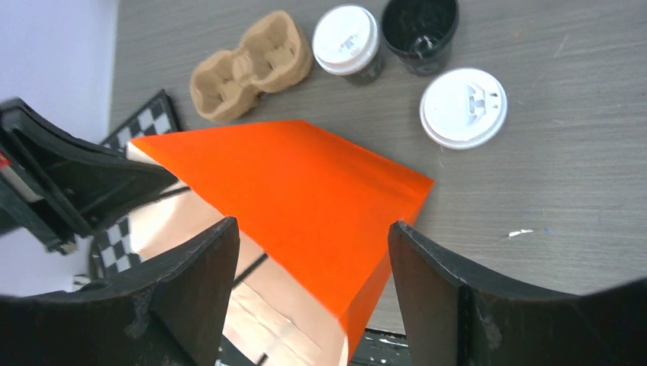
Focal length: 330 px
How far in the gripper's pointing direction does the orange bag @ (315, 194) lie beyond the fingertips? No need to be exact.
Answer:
0.10 m more.
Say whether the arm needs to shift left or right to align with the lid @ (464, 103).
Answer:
For the lid @ (464, 103), it's right.
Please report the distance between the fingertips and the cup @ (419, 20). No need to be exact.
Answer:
The fingertips are 0.40 m from the cup @ (419, 20).
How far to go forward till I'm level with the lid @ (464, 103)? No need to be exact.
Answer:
Estimated 0.22 m.
